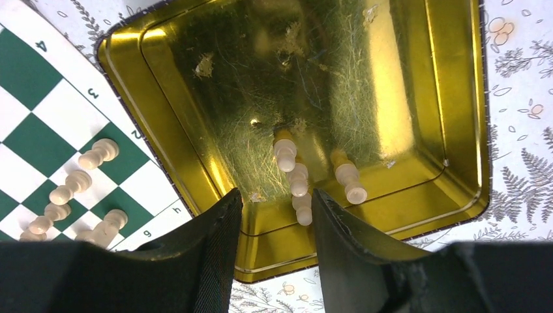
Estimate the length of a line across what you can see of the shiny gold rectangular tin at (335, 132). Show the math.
Actual size ≈ 17.7 cm
Opposite edges: (151, 145), (485, 122)
Size in the image = sqrt((485 - 151)^2 + (145 - 122)^2) = 335 px
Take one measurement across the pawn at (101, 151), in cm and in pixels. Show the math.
Actual size ≈ 2.7 cm
Opposite edges: (78, 163), (116, 144)
Size in the image = sqrt((116 - 78)^2 + (163 - 144)^2) = 42 px
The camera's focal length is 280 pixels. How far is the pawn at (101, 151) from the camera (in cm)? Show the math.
Distance = focal length * actual size / size in the image = 280 * 2.7 / 42 = 18.0 cm
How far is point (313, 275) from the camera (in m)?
0.27
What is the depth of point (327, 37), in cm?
17.1
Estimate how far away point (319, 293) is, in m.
0.28
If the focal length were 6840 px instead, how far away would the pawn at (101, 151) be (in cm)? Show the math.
Distance = focal length * actual size / size in the image = 6840 * 2.7 / 42 = 439.7 cm
